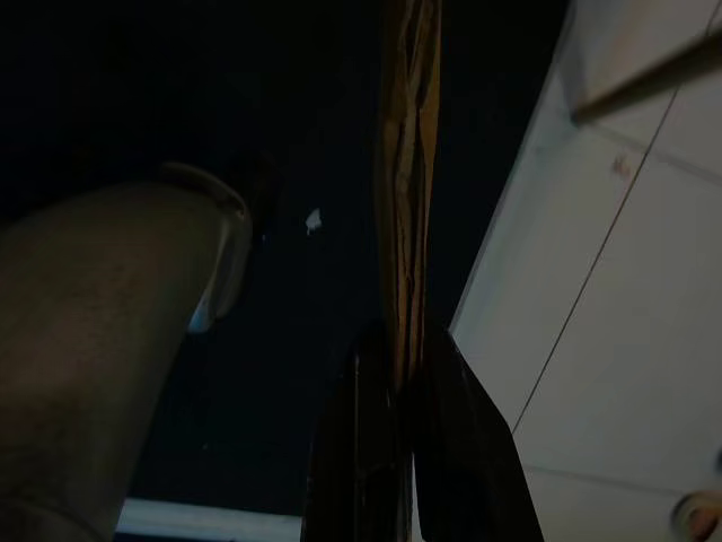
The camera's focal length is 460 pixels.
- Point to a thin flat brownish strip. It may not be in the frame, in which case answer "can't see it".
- (408, 168)
